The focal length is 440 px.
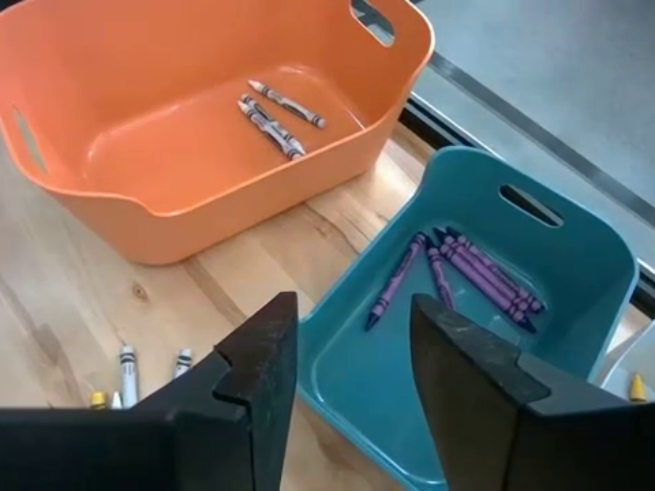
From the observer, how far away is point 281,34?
1.365 feet

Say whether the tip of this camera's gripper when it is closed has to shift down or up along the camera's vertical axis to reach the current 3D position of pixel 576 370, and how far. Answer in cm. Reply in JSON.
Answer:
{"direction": "down", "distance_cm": 5.0}

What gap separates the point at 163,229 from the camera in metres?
0.273

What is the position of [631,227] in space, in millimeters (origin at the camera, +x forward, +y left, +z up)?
(1428, -977, 60)

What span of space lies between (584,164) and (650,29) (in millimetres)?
984

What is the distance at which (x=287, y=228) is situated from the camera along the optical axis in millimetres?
355

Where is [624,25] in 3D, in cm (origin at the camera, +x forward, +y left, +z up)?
(200.4, -134.6, 100.0)

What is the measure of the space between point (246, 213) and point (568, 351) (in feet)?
0.744

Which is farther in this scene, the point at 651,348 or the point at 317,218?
the point at 317,218

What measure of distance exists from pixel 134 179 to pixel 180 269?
0.094 metres

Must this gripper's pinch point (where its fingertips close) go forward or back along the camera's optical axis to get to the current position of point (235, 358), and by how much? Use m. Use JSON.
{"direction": "back", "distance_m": 0.038}

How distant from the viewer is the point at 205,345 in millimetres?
304

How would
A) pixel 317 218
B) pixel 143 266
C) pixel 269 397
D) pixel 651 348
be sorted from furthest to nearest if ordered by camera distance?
pixel 317 218
pixel 143 266
pixel 651 348
pixel 269 397

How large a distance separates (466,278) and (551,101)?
1.682 metres

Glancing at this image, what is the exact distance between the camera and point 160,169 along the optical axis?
37.1 centimetres

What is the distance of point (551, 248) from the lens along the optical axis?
31.3 cm

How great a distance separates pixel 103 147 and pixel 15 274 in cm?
12.6

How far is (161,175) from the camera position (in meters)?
0.369

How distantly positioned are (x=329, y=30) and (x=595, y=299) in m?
0.308

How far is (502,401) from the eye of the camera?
6.5cm

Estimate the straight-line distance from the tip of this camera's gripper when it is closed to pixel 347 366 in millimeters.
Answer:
200

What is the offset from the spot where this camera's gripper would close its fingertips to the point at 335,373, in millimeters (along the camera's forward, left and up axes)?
(187, 4, -67)

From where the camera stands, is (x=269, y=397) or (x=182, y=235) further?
(x=182, y=235)

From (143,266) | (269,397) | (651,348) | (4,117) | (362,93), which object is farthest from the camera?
(362,93)

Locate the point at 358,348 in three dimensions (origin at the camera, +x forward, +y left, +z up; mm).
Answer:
(306, -21, -71)

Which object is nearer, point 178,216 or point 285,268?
point 178,216

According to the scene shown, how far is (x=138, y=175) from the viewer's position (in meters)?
0.367
